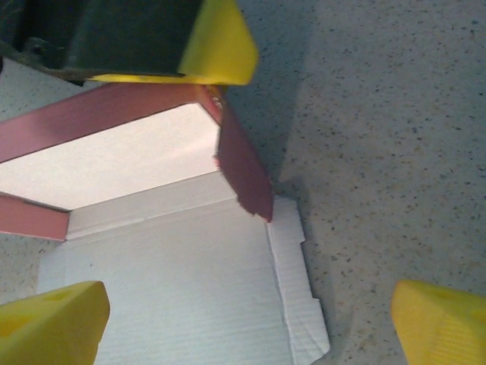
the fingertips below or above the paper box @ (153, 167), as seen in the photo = Below.
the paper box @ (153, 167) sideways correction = 7.2 cm to the left.
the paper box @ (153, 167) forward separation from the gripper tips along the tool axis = 14.1 cm.
